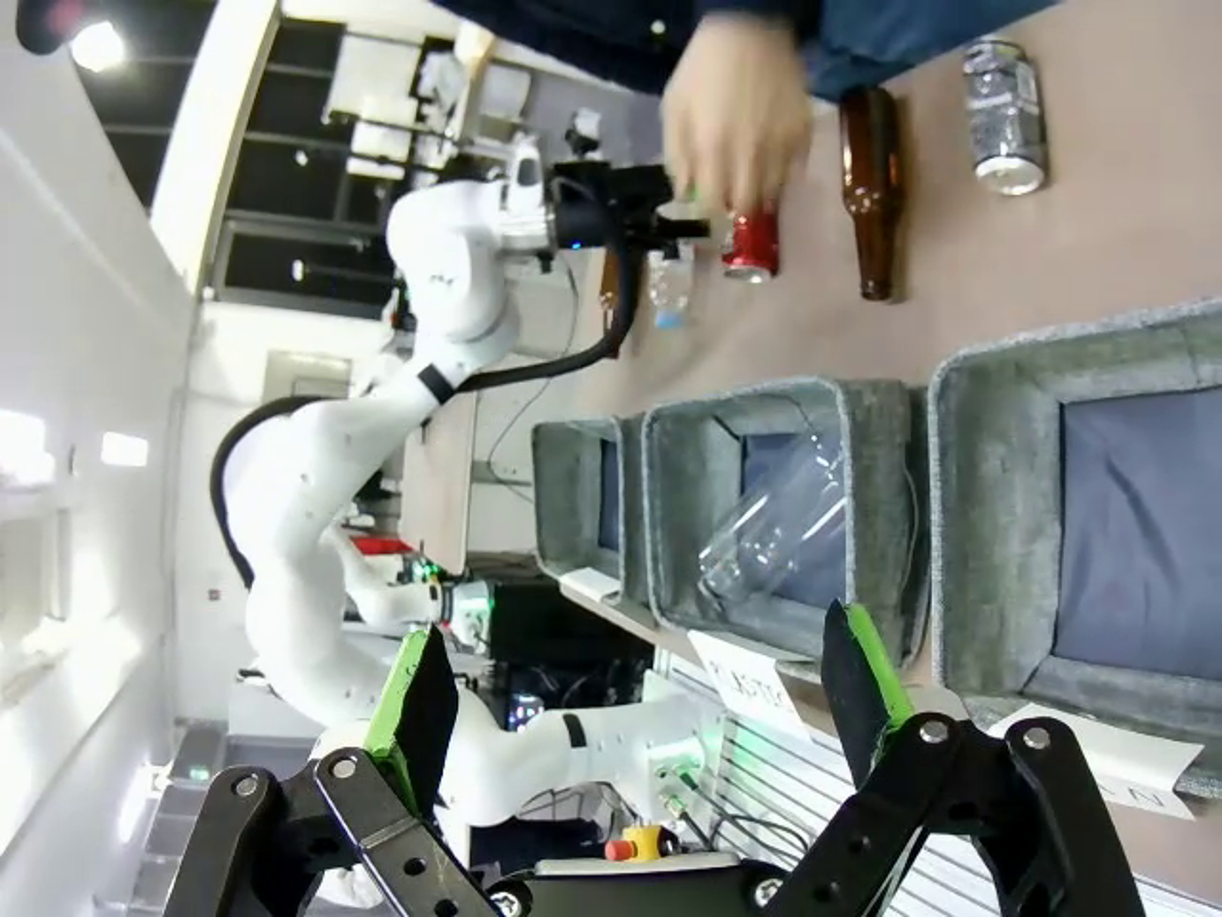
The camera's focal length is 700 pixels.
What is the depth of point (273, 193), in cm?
511.2
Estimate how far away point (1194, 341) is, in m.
0.260
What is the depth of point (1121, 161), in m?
0.341
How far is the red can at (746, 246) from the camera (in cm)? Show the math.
Real size ≈ 5.6 cm
Endpoints: (724, 246), (778, 246)
Size in pixels = 778 - 724 = 54 px
Distance = focal length · real size / size in pixels = 700 · 5.6 / 54 = 72.6 cm
